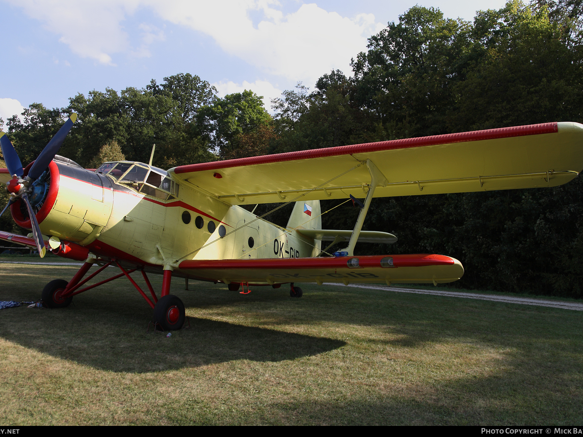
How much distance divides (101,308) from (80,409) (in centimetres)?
438

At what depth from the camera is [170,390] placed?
10.4 ft

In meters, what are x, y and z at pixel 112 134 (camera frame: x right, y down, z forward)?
(-18.22, -8.53, 35.00)

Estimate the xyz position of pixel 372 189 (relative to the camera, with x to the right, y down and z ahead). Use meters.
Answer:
(1.30, -0.47, 5.64)

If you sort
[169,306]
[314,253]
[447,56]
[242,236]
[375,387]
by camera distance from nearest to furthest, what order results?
[375,387] < [169,306] < [242,236] < [314,253] < [447,56]

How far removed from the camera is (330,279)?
534 cm

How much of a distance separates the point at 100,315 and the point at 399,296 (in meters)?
8.37

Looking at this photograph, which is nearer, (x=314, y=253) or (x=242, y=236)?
(x=242, y=236)

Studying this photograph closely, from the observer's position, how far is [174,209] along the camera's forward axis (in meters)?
6.17

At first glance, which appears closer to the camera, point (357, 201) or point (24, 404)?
point (24, 404)

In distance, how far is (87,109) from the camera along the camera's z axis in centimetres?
3686

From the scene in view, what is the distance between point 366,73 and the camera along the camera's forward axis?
28.9 metres

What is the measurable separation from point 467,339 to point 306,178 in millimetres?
3775

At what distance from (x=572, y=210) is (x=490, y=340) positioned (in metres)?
10.7

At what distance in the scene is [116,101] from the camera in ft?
123

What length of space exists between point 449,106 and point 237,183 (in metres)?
17.9

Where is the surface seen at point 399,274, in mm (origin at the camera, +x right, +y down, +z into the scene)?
(1417, 739, 4619)

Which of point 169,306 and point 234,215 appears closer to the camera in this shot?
point 169,306

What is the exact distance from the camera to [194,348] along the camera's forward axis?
14.8ft

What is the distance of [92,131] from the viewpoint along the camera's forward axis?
35.0 m

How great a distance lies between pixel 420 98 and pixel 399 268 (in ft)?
63.5

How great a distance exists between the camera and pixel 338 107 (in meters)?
24.0

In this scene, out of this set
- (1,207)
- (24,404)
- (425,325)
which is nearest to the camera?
(24,404)
